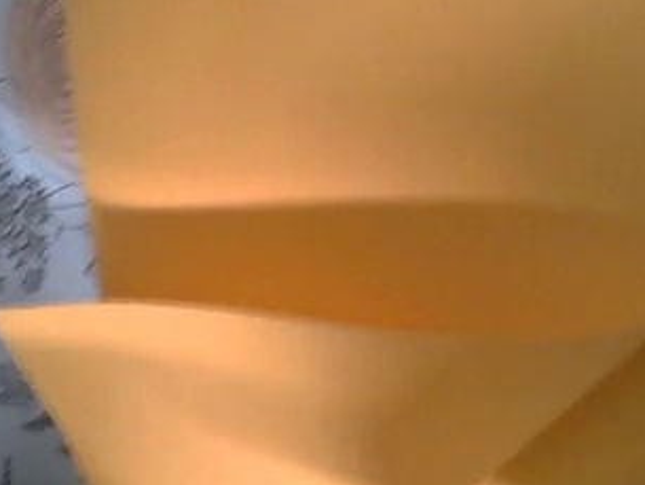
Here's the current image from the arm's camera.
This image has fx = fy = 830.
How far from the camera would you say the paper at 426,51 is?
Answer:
10.1cm
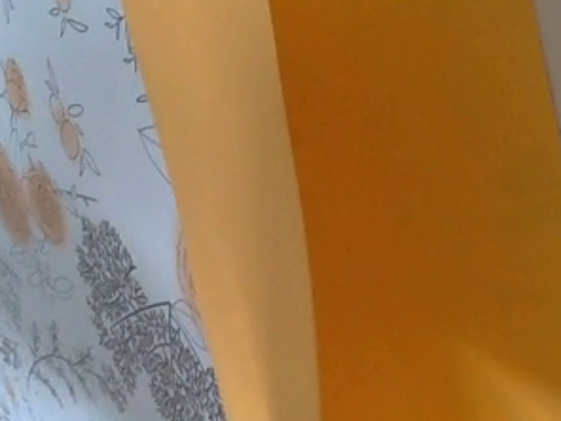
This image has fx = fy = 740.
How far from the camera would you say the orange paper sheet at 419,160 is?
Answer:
11.0cm
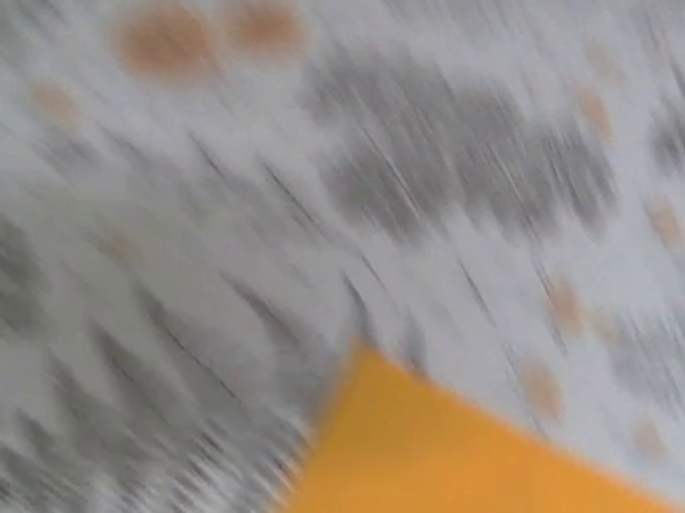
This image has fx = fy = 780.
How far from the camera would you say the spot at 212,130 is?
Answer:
30.5cm
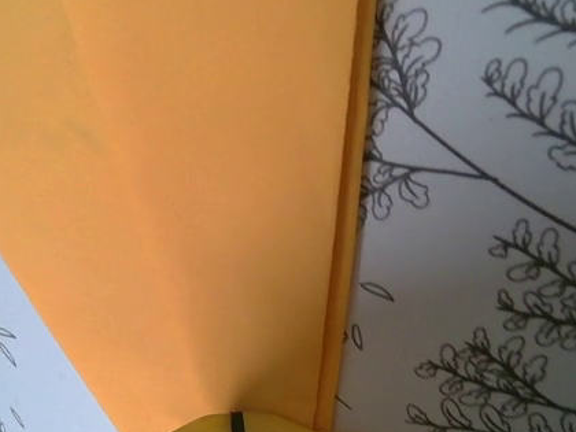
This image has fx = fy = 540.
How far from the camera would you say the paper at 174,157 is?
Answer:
8.3cm
